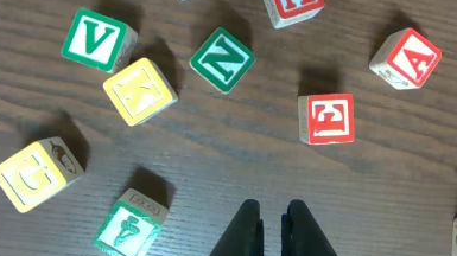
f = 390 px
Query: Which side of the green picture cube at (223, 59), right or left as the camera sees it, would you poke so that it slides closer to the cropped cube at (131, 229)?
Result: right
Query: If you swept your gaze across the photo from one side edge to the other, which edge, right or left, should you start from to reach the cropped cube at (131, 229) as late as possible?
Result: right
